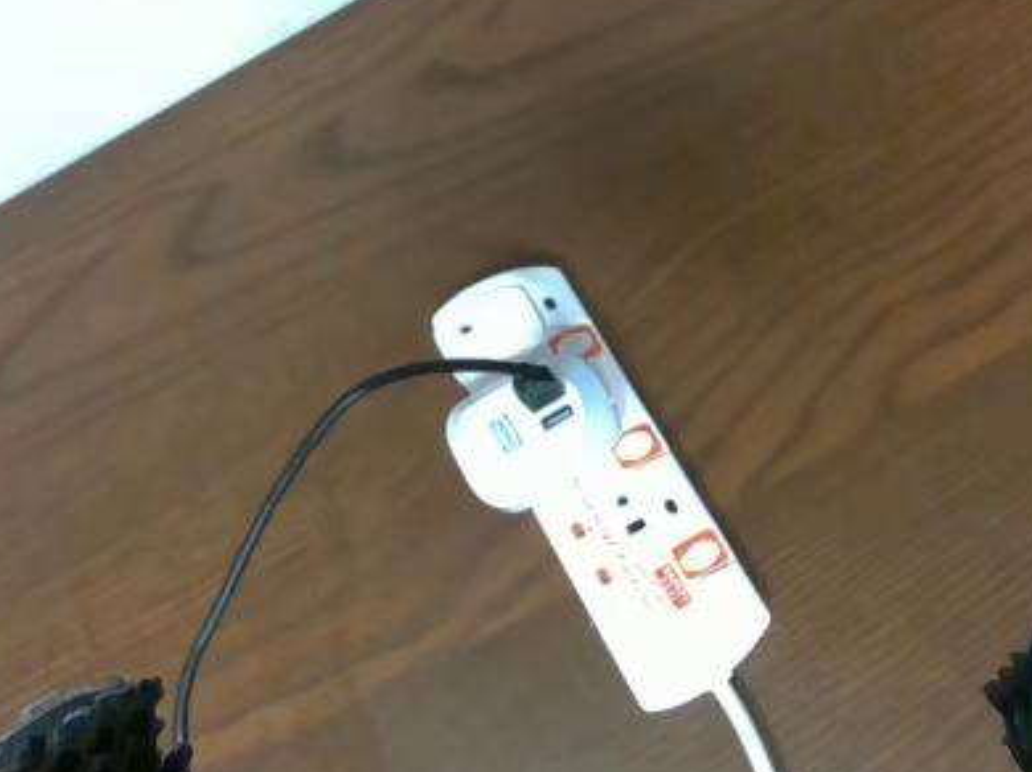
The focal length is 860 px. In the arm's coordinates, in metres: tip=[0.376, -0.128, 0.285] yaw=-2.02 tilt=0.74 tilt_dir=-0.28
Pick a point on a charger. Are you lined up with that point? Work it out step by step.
Charger: pixel (265, 516)
Spot straight below the gripper: (658, 694)
Gap right in the picture ≈ -0.188 m
Gap up in the picture ≈ 0.081 m
Picture right, in the arm's axes = (cos(yaw), sin(yaw)) = (cos(-2.02), sin(-2.02)) = (-0.434, -0.901)
Picture up, in the arm's axes = (-sin(yaw), cos(yaw)) = (0.901, -0.434)
Move = gap right · picture right + gap up · picture up = -0.188 · (-0.434, -0.901) + 0.081 · (0.901, -0.434) = (0.155, 0.134) m
Target = tip + move = (0.376, -0.128) + (0.155, 0.134) = (0.531, 0.006) m
Length of the move = √(0.155² + 0.134²) = 0.205 m
Lined up (within 0.02 m)? 0.205 ≥ 0.02, so no
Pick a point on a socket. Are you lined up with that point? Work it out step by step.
Socket: pixel (625, 530)
Spot straight below the gripper: (658, 694)
Gap right in the picture ≈ -0.011 m
Gap up in the picture ≈ 0.067 m
Picture right, in the arm's axes = (cos(yaw), sin(yaw)) = (cos(-2.02), sin(-2.02)) = (-0.434, -0.901)
Picture up, in the arm's axes = (-sin(yaw), cos(yaw)) = (0.901, -0.434)
Move = gap right · picture right + gap up · picture up = -0.011 · (-0.434, -0.901) + 0.067 · (0.901, -0.434) = (0.065, -0.019) m
Target = tip + move = (0.376, -0.128) + (0.065, -0.019) = (0.441, -0.147) m
Length of the move = √(0.065² + (-0.019)²) = 0.068 m
Lined up (within 0.02 m)? 0.068 ≥ 0.02, so no
